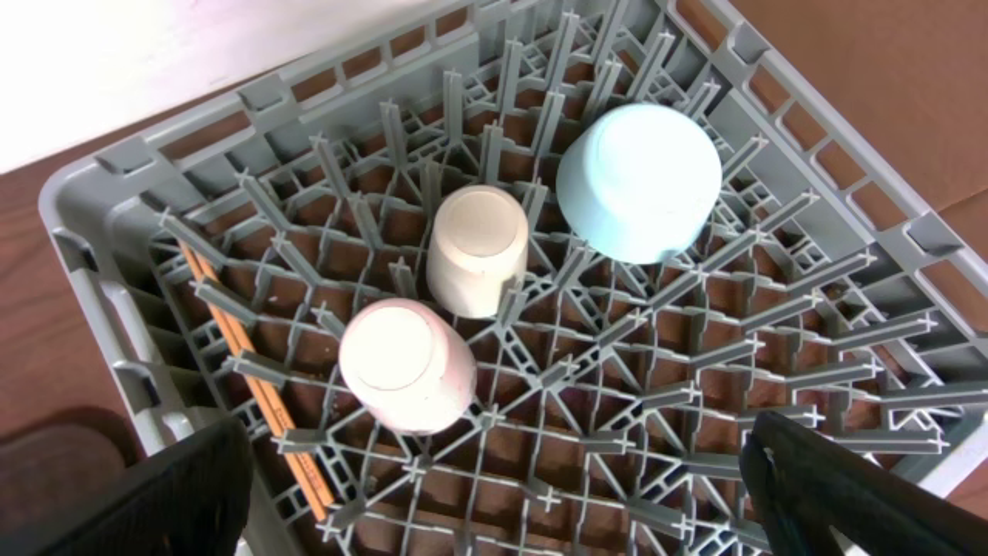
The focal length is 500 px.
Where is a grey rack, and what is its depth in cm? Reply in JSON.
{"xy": [794, 322], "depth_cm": 39.1}
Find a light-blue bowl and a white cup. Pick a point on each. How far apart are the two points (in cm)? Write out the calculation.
Light-blue bowl: pixel (639, 167), depth ≈ 33.6 cm
White cup: pixel (406, 357), depth ≈ 25.2 cm
Gap in the image plane ≈ 18.2 cm
Depth gap = 33.6 - 25.2 = 8.4 cm
Straight-line distance = √(gap in the image plane² + depth gap²) = √(18.2² + 8.4²) = 20.0 cm
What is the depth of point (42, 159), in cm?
41.2
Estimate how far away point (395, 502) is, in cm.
34.3
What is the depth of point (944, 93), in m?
0.487
